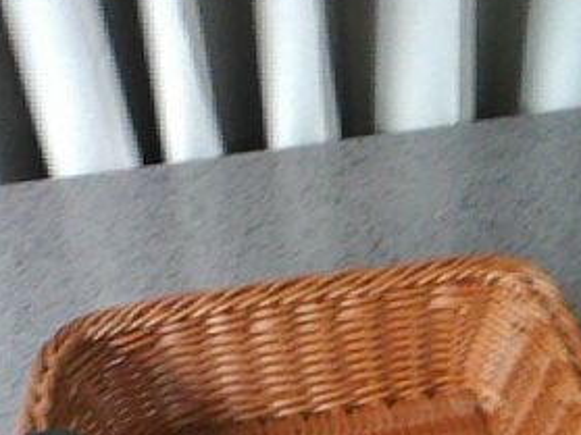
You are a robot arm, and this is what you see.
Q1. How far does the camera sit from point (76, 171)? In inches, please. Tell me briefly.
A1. From the viewpoint of this photo, point (76, 171) is 27.8 inches away.

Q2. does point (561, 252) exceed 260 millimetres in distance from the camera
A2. yes

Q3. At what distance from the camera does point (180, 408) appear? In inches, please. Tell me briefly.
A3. The camera sees point (180, 408) at a depth of 19.7 inches.

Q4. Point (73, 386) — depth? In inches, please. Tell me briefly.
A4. The range from the camera to point (73, 386) is 18.5 inches.

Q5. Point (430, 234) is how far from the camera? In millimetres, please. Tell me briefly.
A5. Point (430, 234) is at a depth of 617 millimetres.

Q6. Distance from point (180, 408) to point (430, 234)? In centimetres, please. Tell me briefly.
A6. The vector from point (430, 234) to point (180, 408) has a length of 19.9 centimetres.

